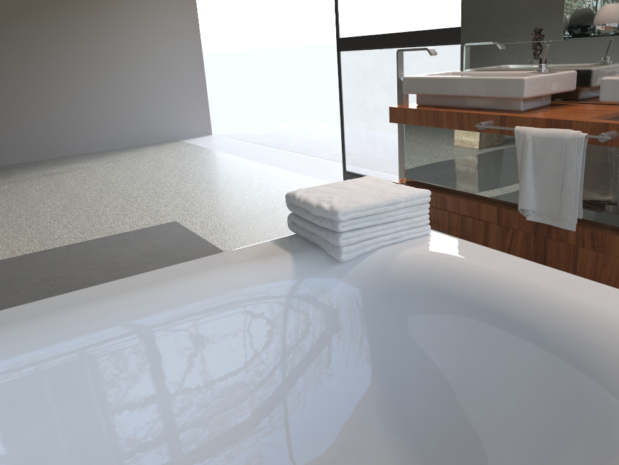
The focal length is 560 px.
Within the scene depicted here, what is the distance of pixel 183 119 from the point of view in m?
7.29

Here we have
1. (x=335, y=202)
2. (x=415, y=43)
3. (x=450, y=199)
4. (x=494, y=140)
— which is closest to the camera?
(x=335, y=202)

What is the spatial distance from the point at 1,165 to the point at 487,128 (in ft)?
18.9

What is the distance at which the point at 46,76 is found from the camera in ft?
20.7

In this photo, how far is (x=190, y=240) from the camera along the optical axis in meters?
3.29

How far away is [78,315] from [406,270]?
2.59ft

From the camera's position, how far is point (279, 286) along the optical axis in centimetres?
144

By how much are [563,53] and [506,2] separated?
39 centimetres

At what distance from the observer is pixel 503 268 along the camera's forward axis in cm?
131

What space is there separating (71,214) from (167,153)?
8.03 feet

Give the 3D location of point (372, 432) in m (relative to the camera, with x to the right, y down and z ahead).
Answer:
(0.15, 0.49, 1.38)

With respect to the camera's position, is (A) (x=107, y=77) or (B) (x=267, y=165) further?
(A) (x=107, y=77)

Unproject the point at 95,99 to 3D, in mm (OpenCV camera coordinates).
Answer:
(-2568, -1601, 6653)

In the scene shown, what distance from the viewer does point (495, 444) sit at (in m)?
1.20

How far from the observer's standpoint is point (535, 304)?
1.18 m

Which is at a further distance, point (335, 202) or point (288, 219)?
point (288, 219)

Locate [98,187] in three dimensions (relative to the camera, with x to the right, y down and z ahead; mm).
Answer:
(-1832, -388, 4829)

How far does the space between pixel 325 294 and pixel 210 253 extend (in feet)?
5.54

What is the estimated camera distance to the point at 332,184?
168 centimetres

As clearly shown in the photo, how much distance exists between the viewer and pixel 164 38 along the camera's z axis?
6.92 metres

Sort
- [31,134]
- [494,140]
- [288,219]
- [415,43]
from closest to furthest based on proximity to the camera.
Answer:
[288,219] → [494,140] → [415,43] → [31,134]

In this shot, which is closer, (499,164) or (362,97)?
(499,164)

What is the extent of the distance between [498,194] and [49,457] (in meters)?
2.03
